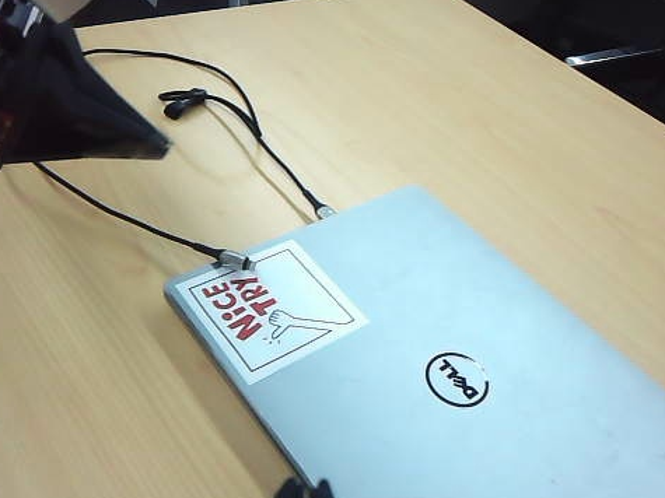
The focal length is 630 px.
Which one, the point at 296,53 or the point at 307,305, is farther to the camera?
the point at 296,53

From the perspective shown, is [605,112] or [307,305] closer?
[307,305]

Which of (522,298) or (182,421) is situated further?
(522,298)

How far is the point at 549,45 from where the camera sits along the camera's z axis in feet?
6.654

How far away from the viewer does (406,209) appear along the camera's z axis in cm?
50.4

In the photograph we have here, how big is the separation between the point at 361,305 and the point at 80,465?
187 millimetres

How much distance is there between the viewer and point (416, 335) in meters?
0.411

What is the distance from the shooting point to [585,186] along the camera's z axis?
1.987ft

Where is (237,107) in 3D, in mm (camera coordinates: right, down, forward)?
(-90, -135, 613)

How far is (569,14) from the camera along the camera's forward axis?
1934mm

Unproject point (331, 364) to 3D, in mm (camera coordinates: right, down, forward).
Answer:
(-1, 70, 385)

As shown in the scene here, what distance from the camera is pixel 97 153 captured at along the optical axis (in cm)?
36.5

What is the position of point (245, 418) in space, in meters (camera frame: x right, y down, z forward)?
(-0.050, 0.099, 0.373)

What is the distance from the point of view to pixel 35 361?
384 millimetres

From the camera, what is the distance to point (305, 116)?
62.2cm

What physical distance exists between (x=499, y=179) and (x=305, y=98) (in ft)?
0.688

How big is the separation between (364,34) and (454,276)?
42.9cm

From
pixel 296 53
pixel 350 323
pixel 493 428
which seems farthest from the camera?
pixel 296 53

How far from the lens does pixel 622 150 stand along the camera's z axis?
0.669m

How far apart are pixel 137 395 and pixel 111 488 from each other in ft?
0.186

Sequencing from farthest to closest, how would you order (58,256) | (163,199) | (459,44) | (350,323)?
(459,44), (163,199), (58,256), (350,323)

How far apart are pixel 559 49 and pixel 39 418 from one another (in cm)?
200.5

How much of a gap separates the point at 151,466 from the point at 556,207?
0.407 metres
